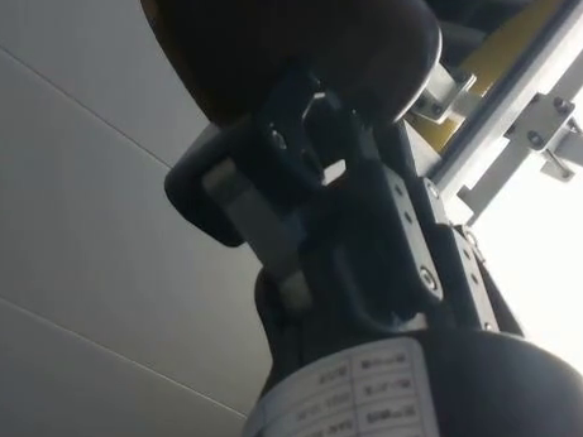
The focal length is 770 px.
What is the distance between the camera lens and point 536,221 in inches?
76.20

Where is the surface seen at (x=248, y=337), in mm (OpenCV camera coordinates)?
(-105, 293, 1874)

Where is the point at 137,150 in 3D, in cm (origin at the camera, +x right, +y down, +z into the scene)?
(-31.1, -13.7, 153.9)

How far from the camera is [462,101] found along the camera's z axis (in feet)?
7.976

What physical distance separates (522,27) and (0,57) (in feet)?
5.494

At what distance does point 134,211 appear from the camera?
1.588 metres

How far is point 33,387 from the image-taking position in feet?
5.265

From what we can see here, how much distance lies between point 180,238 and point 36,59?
49.0 cm

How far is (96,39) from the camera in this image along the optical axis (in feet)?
4.651

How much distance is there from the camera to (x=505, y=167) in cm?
204.0

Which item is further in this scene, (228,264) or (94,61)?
(228,264)

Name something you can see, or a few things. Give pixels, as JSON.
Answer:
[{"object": "dark cup", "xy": [282, 6]}]

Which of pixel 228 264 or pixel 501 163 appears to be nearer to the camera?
pixel 228 264

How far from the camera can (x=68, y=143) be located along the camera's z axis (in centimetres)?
146.4

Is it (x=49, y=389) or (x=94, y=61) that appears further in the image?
(x=49, y=389)

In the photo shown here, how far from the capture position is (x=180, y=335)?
176.0 centimetres

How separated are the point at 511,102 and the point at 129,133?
0.967m

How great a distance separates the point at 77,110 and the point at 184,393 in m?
0.743
